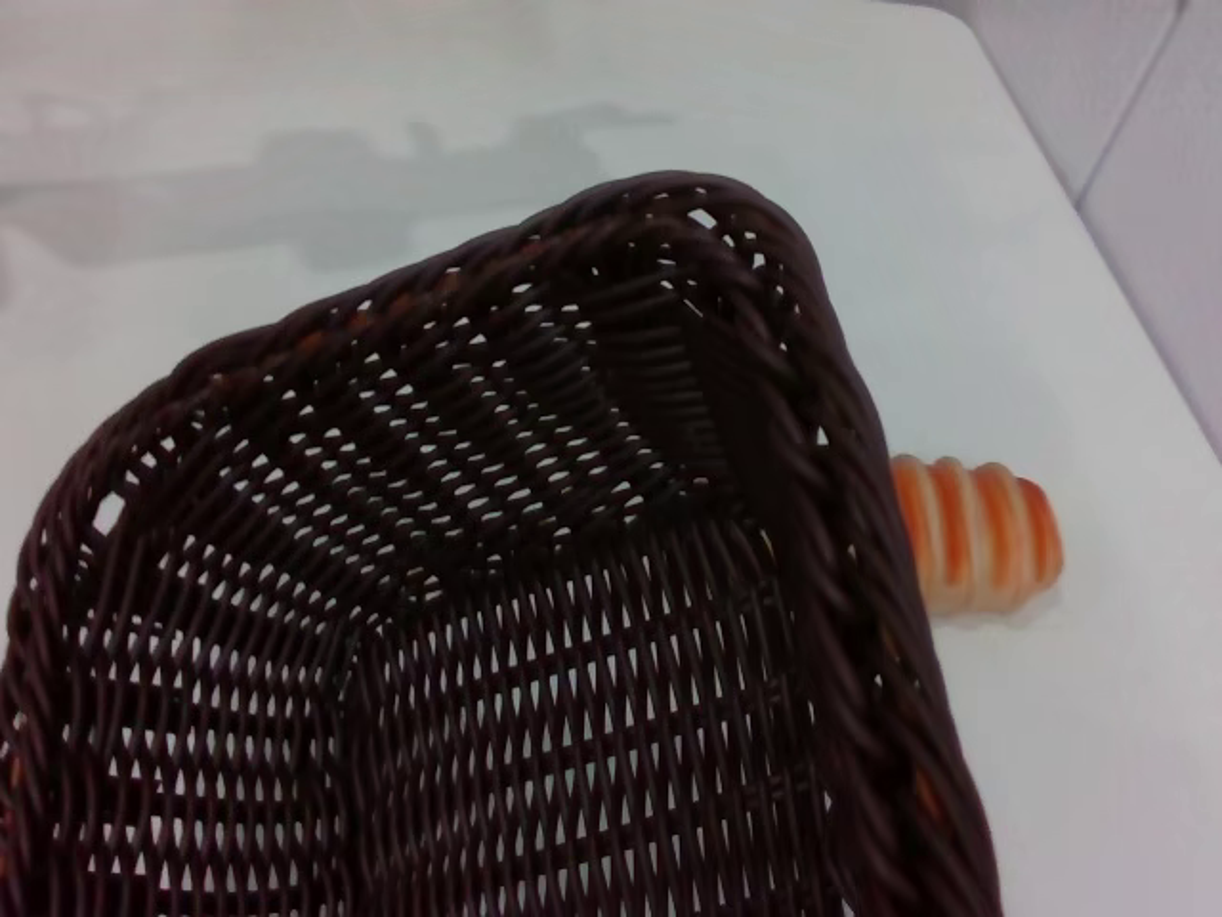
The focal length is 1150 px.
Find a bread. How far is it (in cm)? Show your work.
Position in the image: (974, 537)
Edge pixels: (968, 469), (1002, 612)
Span in pixels = sqrt((1002 - 968)^2 + (612 - 469)^2) = 147 px
Physical span: about 5.5 cm
Depth = focal length * physical span / span in pixels = 1150 * 5.5 / 147 = 43.0 cm
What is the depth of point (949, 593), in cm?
42.4
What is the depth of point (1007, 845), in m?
0.393
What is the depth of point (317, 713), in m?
0.356
